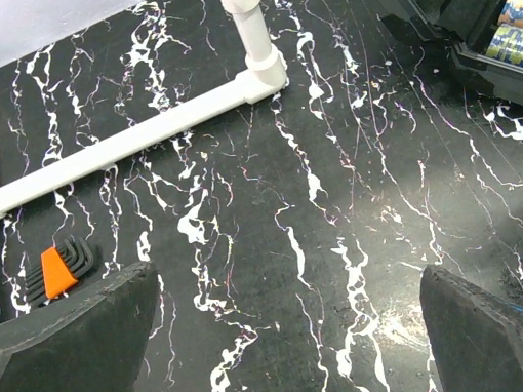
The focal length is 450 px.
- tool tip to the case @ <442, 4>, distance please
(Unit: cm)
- 35.0 centimeters.
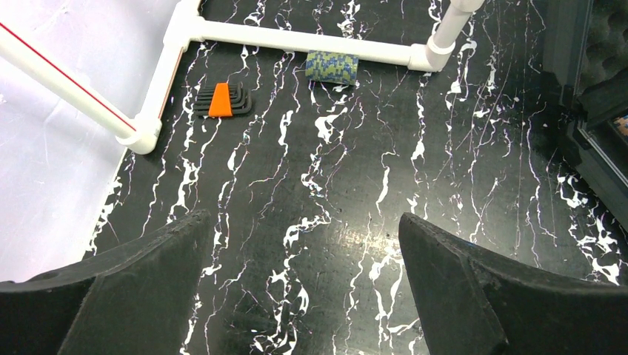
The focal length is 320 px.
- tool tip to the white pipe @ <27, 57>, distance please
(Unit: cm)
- 25.1 centimeters.
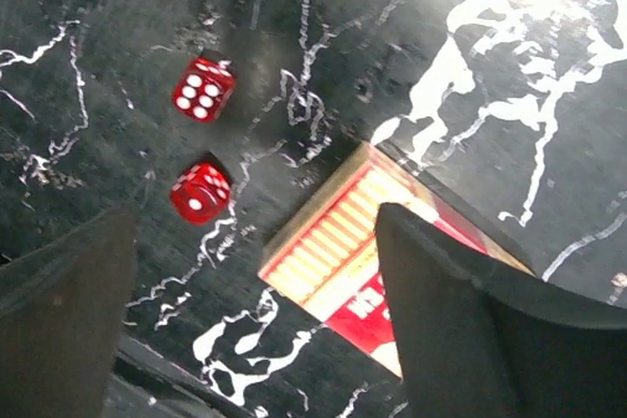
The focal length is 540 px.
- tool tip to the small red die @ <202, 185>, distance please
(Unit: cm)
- 6.1 centimeters.
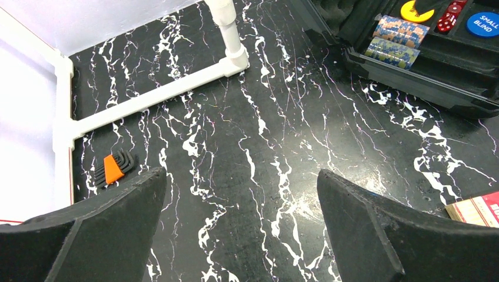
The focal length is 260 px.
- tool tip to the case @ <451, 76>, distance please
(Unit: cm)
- 39.0 centimeters.
